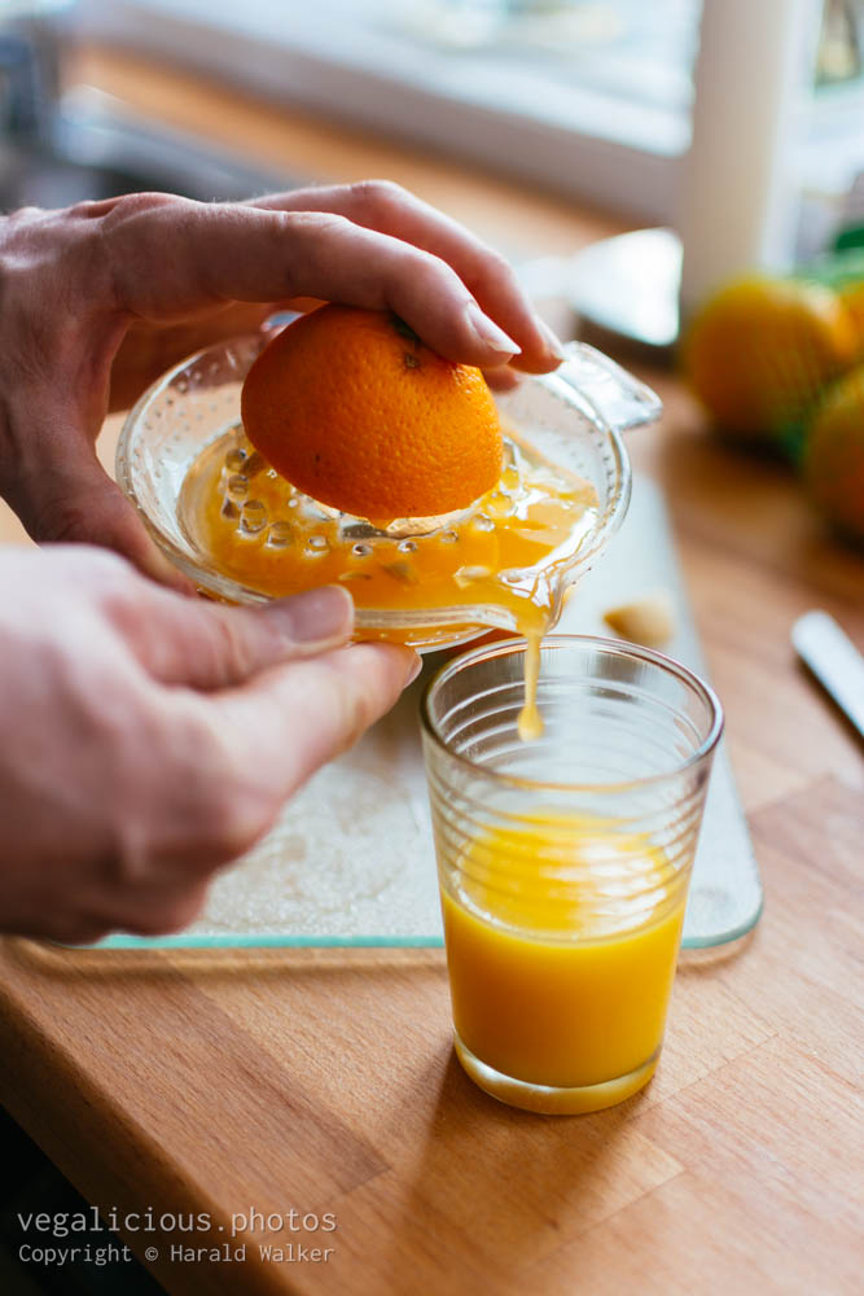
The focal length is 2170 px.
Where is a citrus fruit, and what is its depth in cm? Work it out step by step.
Location: (371, 417)
Endpoints: (254, 366), (500, 472)
Size in pixels = sqrt((500 - 254)**2 + (472 - 366)**2) = 268 px
Real size ~ 6.5 cm
Distance from the camera = focal length * real size / size in pixels = 2170 * 6.5 / 268 = 52.6 cm
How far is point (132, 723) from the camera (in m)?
0.439
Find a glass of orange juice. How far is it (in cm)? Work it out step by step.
Location: (565, 861)
Endpoints: (553, 1110), (577, 639)
Size in pixels = sqrt((577 - 553)**2 + (1110 - 639)**2) = 472 px
Real size ~ 11.1 cm
Distance from the camera = focal length * real size / size in pixels = 2170 * 11.1 / 472 = 51.0 cm
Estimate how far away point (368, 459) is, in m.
0.524
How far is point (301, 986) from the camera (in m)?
0.562
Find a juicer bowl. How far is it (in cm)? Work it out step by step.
Location: (533, 407)
Endpoints: (117, 469), (626, 465)
Size in pixels = sqrt((626 - 117)**2 + (469 - 465)**2) = 509 px
Real size ~ 14.1 cm
Distance from the camera = focal length * real size / size in pixels = 2170 * 14.1 / 509 = 60.1 cm
